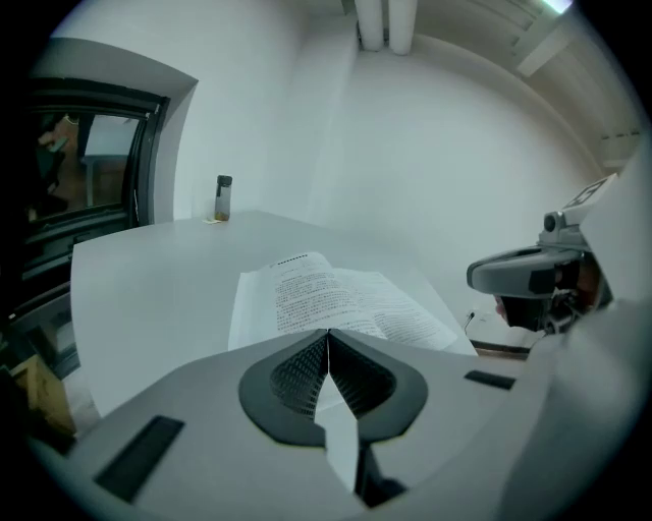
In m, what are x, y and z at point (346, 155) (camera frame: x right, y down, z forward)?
(0.122, -0.618, 0.819)

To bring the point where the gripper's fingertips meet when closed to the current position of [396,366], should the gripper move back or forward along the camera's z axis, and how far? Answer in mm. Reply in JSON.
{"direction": "back", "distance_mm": 57}

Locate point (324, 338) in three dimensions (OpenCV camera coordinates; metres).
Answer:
(-0.001, 0.056, 0.098)

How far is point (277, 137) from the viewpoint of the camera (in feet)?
2.803

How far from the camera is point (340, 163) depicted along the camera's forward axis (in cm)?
83.9

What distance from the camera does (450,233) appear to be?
2.621 ft

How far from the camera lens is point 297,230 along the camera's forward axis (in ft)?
2.291

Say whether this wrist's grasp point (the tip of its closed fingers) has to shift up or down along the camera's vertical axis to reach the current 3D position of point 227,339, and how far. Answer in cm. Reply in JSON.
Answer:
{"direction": "down", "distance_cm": 4.1}

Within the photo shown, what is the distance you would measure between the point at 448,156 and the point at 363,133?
1.802ft

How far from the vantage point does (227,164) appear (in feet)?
2.117

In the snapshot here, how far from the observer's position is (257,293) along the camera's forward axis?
0.773 ft

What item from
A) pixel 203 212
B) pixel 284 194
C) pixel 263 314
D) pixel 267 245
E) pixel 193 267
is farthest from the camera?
pixel 284 194

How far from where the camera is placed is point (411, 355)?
61 millimetres

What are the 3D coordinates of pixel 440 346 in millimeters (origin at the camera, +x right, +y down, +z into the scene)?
(187, 146, 196)

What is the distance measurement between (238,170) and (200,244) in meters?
0.624

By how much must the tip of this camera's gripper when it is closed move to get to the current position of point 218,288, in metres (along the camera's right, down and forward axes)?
(-0.185, -0.002, 0.109)

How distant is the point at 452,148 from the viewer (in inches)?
26.48

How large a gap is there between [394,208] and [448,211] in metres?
0.349

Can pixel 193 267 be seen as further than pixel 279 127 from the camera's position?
No

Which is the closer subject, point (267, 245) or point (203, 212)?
point (267, 245)

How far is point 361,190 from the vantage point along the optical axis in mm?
859

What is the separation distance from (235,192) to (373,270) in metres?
0.846

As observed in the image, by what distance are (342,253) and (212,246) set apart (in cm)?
39.3

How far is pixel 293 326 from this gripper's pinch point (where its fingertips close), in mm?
105

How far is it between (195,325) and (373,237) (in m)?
0.913

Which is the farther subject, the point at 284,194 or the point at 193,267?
the point at 284,194

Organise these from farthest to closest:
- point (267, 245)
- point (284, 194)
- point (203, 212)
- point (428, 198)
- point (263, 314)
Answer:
point (284, 194) → point (428, 198) → point (203, 212) → point (267, 245) → point (263, 314)
